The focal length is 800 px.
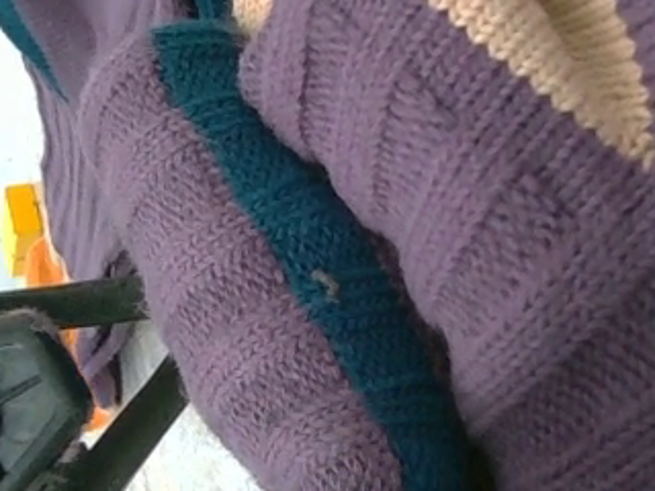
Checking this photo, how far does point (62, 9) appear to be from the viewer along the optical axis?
22.9cm

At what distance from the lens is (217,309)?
0.096 metres

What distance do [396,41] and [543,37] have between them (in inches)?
0.69

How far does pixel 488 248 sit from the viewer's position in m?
0.077

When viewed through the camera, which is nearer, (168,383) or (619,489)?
(619,489)

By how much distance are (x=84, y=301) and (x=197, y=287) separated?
0.269 ft

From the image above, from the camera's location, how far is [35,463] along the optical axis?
0.107m

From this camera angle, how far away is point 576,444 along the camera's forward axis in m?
0.078

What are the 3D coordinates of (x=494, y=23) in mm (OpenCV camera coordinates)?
(15, -19, 69)

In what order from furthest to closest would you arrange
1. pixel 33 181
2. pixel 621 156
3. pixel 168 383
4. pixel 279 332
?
pixel 33 181 > pixel 168 383 > pixel 279 332 > pixel 621 156

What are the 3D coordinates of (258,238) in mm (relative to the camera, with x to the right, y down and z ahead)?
(-8, -1, 95)

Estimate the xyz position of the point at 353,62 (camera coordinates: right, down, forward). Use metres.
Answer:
(0.003, -0.020, 0.086)

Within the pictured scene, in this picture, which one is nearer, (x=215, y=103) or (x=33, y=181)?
(x=215, y=103)

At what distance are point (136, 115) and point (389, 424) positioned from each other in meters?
0.050

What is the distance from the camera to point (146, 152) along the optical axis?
102 millimetres

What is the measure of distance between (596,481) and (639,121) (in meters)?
0.036

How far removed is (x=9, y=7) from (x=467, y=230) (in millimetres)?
202

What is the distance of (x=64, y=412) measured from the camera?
0.104 m

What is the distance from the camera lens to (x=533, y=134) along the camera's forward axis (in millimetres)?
68

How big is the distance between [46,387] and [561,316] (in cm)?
6.5

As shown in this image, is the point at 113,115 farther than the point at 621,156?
Yes

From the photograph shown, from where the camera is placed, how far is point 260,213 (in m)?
0.095

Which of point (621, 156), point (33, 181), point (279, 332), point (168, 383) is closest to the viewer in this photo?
point (621, 156)
